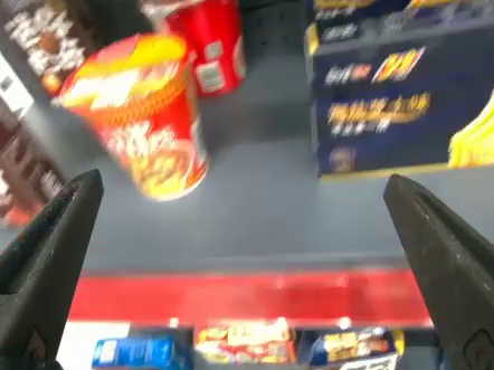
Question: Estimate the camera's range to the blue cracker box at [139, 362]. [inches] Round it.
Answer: Roughly 22 in from the viewpoint.

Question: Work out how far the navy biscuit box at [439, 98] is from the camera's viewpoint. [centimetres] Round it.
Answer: That's 22 cm.

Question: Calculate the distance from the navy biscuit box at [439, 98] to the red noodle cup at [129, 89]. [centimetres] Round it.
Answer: That's roughly 19 cm.

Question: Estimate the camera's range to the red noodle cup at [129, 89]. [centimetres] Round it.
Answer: Looks like 24 cm.

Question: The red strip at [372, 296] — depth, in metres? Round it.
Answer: The depth is 0.23 m.

